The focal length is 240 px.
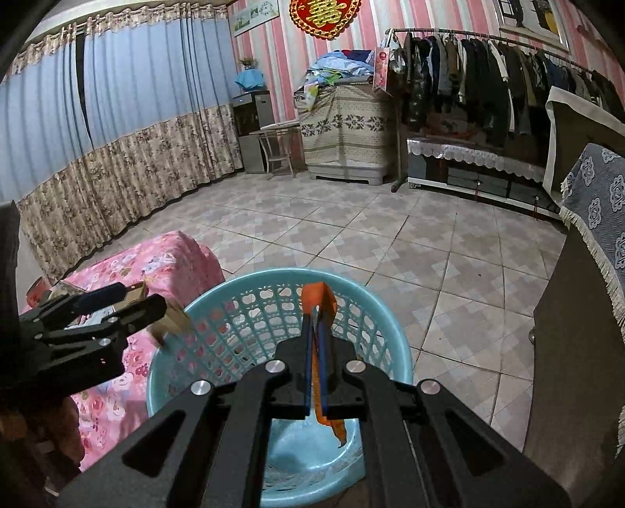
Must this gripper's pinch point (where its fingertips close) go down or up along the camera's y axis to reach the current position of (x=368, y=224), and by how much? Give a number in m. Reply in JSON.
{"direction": "up", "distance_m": 0.219}

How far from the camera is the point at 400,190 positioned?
68.40 inches

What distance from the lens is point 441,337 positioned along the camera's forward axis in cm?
69.2

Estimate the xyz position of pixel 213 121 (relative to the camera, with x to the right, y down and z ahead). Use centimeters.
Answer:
(-119.4, -160.7, 235.7)

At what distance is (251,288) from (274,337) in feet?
0.27

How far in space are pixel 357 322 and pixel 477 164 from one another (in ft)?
5.67

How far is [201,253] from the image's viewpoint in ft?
1.94

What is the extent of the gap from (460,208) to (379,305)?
5.172ft

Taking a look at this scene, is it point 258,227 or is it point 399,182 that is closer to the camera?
point 258,227

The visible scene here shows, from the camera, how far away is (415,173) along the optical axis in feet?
5.60

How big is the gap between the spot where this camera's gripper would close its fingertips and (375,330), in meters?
0.12

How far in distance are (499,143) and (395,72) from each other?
2.856 feet

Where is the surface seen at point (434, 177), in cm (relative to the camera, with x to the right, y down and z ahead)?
(92.6, -60.8, 161.7)

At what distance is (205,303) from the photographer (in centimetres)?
25.5

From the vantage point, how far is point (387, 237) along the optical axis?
1223mm

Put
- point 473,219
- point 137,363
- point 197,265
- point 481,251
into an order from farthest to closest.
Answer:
point 473,219
point 481,251
point 197,265
point 137,363

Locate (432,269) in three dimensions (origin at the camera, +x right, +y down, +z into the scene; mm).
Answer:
(524, 56, 971)

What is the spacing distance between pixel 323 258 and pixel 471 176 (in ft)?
4.25

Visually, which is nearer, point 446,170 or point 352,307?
point 352,307

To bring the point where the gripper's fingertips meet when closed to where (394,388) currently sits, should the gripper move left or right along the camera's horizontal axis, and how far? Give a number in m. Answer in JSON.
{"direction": "right", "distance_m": 0.025}

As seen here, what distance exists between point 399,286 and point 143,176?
8.345 feet

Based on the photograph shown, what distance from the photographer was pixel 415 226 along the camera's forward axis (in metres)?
1.28

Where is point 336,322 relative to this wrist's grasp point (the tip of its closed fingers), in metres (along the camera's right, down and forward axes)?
(0.027, 0.043, 0.156)

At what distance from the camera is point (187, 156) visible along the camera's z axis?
2.30 metres

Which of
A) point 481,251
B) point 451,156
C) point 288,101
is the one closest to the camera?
point 481,251

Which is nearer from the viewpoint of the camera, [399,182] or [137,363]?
[137,363]

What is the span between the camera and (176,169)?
225.5 centimetres
